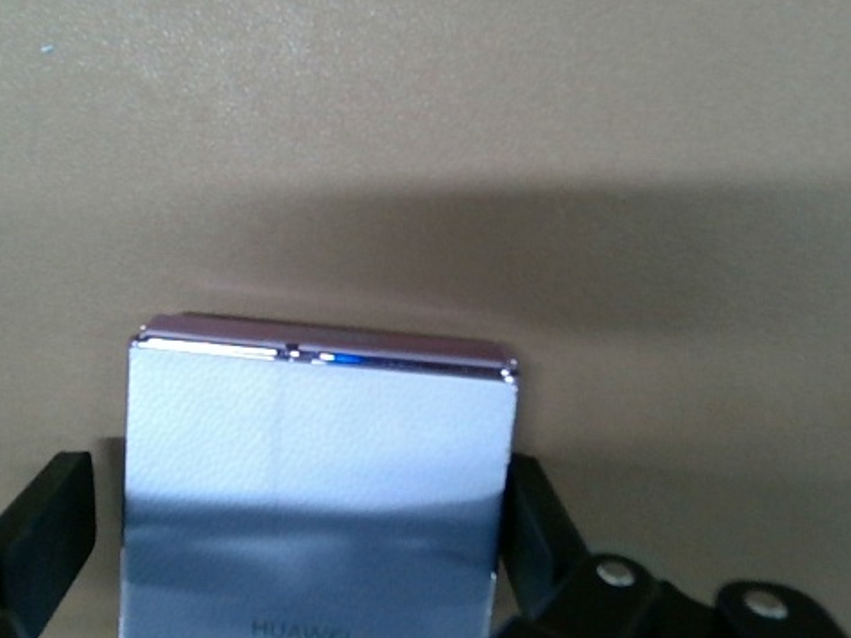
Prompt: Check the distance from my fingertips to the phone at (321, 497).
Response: 1.5 in

